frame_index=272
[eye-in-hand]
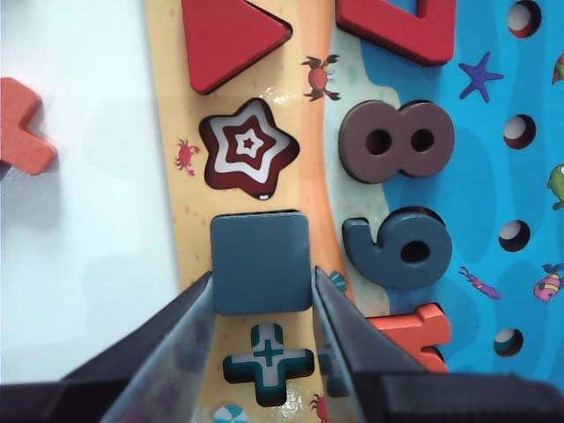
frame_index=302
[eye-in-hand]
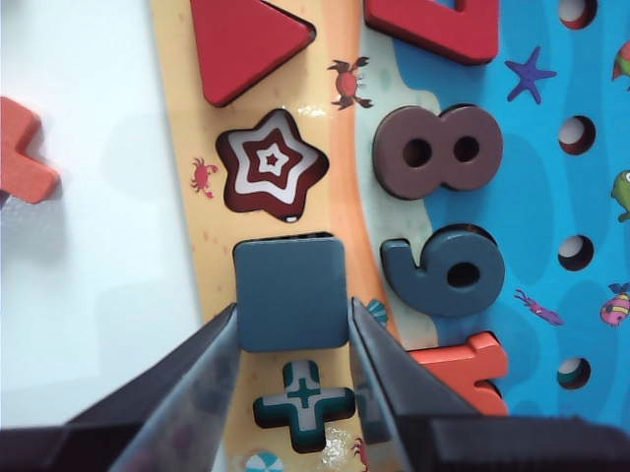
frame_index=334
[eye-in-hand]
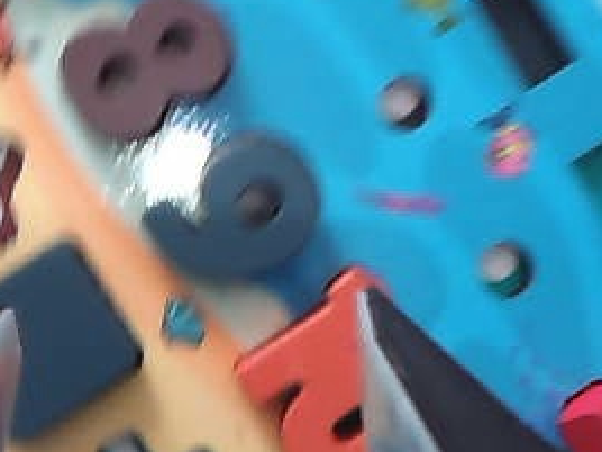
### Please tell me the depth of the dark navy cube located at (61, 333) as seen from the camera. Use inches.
About 8.4 inches

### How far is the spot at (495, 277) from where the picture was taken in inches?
About 9.0 inches

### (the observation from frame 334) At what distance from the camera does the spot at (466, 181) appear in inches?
About 8.8 inches

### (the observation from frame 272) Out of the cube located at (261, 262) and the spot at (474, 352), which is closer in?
The cube located at (261, 262)

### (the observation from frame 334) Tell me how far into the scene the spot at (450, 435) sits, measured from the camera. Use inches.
About 3.2 inches

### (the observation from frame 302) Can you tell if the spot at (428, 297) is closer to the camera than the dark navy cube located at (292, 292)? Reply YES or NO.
NO

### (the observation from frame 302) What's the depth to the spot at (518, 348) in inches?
About 6.1 inches

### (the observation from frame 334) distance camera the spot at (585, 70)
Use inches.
About 8.8 inches

